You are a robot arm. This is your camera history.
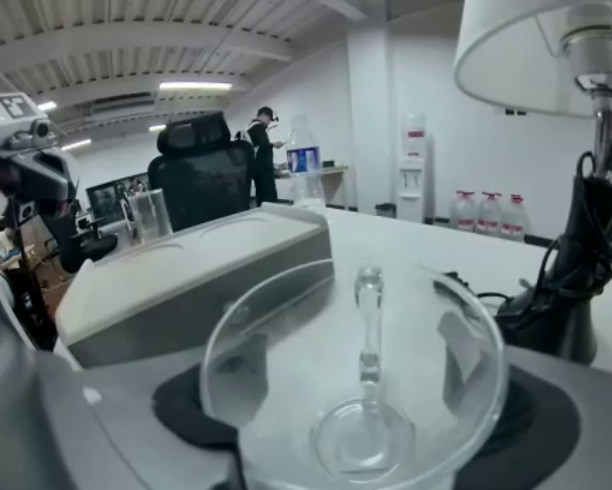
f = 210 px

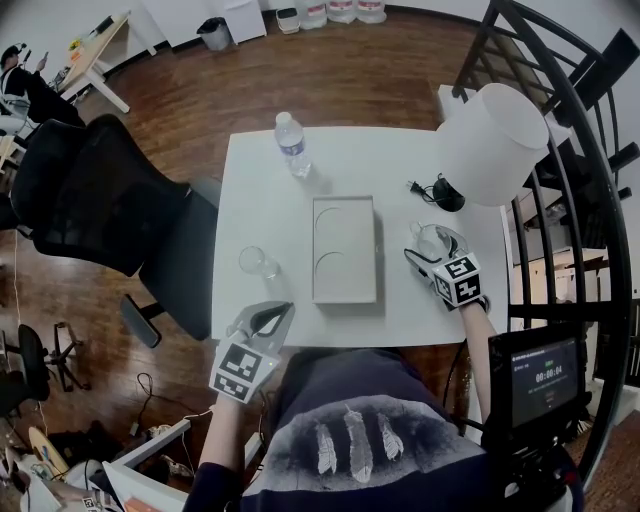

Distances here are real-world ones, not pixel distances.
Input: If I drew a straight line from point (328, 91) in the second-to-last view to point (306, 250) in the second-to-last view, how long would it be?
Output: ~329 centimetres.
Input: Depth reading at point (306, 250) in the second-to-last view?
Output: ~21 centimetres.
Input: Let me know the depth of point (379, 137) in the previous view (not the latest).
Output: ~222 centimetres.
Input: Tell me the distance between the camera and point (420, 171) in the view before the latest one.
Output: ~185 centimetres.
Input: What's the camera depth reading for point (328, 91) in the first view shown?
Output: ~264 centimetres.
